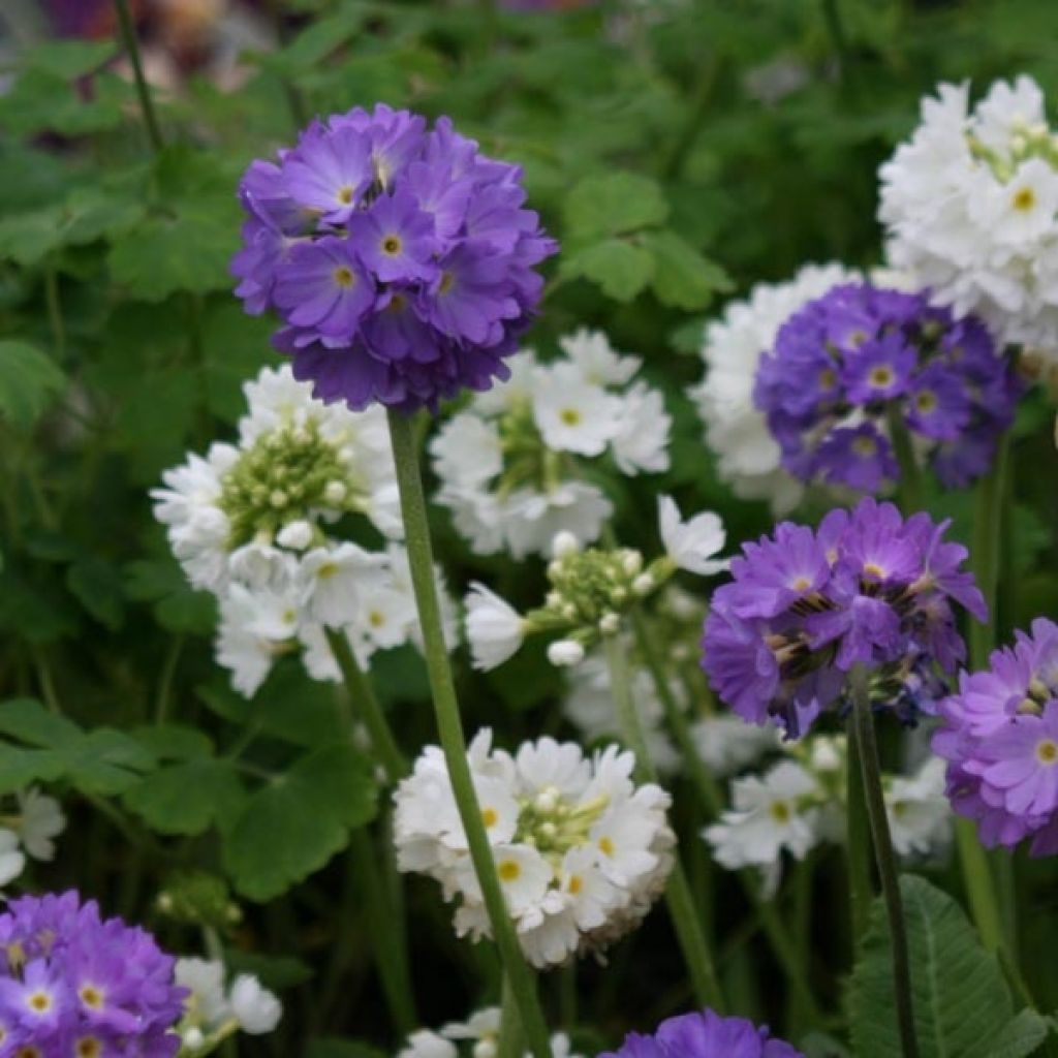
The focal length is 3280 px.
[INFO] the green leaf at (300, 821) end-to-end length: 41 millimetres
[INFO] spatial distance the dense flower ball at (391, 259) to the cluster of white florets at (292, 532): 95 millimetres
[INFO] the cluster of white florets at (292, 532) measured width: 66 millimetres
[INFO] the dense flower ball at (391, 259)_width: 59 millimetres
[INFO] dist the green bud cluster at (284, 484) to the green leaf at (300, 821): 85 millimetres
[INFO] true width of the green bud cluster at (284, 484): 27 millimetres
